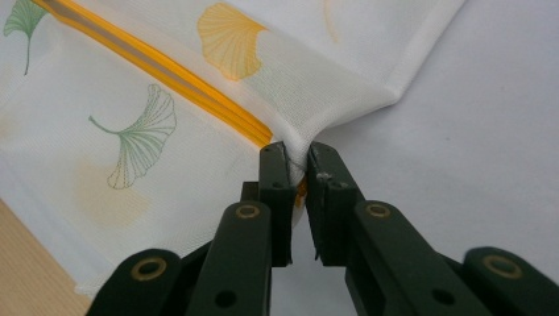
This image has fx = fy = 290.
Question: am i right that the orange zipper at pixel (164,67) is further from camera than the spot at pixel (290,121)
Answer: yes

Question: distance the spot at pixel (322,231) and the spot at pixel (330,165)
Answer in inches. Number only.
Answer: 0.8

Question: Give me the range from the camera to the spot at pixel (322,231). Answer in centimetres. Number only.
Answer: 7.7

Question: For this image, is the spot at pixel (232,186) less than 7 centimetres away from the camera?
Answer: no

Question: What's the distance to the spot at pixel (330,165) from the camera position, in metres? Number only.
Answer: 0.086

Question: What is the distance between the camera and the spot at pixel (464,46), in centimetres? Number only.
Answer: 13.8

